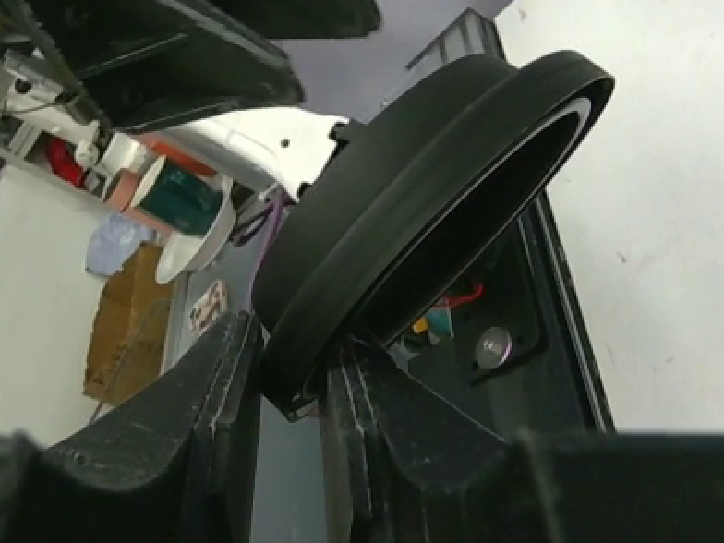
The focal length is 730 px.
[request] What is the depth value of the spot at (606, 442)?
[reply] 35 mm
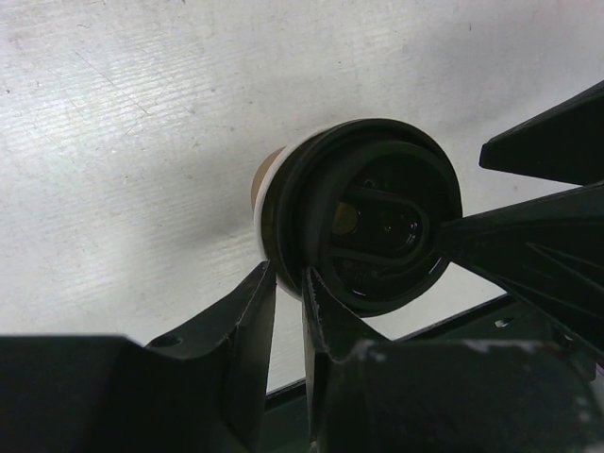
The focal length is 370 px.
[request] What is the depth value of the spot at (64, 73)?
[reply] 201 mm
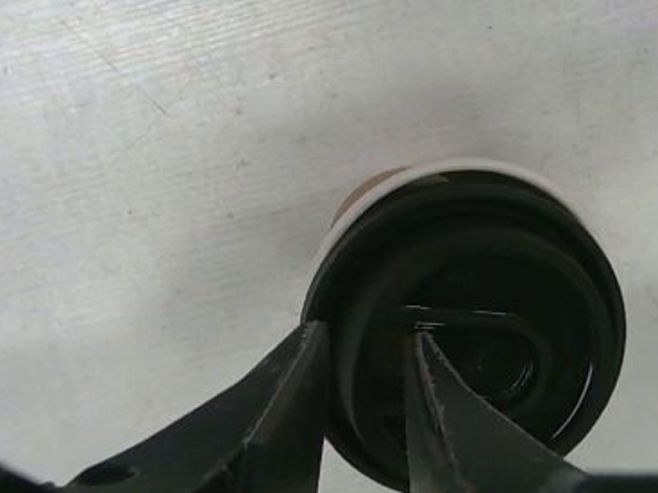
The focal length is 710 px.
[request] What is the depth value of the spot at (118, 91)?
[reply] 262 mm
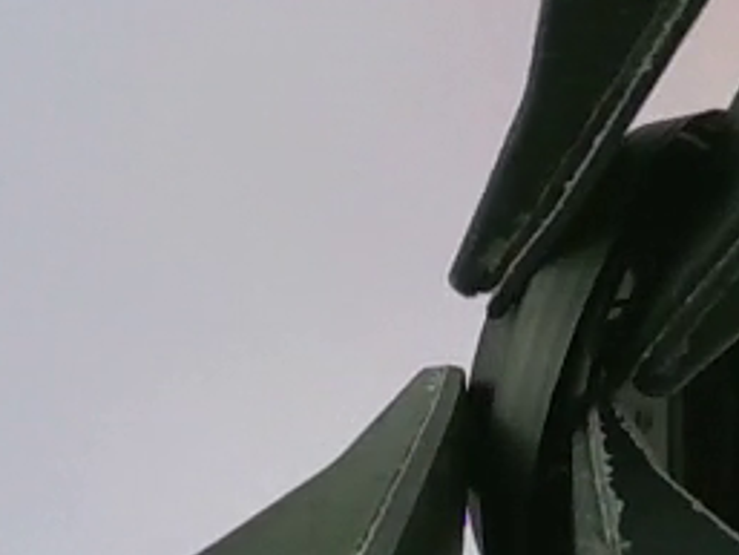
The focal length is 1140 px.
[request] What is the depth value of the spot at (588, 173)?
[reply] 133 mm
